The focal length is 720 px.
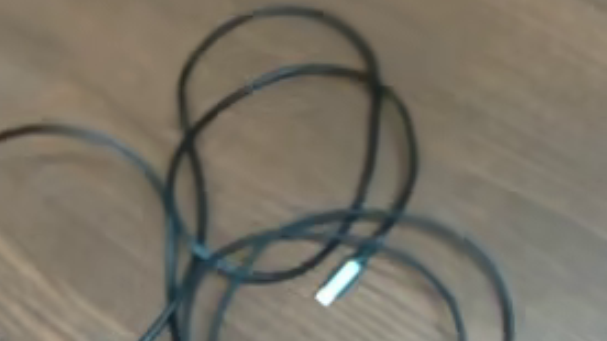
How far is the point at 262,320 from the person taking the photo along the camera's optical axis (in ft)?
1.294

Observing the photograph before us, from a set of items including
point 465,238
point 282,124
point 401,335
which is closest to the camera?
point 401,335

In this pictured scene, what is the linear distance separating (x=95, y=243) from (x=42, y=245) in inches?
1.17

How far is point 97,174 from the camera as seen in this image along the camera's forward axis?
43.4 centimetres

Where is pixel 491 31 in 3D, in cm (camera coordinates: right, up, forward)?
(13.2, 9.7, 49.7)

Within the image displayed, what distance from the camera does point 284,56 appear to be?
1.578ft

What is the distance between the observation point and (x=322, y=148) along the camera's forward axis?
44.8 centimetres

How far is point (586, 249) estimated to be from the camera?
0.419 metres

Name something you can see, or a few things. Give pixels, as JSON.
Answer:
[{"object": "cables", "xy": [278, 276]}]

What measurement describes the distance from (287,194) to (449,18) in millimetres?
181

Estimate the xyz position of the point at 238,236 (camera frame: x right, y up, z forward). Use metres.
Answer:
(-0.037, -0.038, 0.417)

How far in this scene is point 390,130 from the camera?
45.5 centimetres

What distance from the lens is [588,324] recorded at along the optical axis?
1.305ft

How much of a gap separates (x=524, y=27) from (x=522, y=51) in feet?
0.071

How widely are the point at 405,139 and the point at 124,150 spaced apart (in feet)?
0.574

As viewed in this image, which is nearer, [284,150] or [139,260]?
[139,260]

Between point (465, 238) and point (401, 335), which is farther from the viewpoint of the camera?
point (465, 238)

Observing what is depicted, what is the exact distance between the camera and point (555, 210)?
43.2 cm
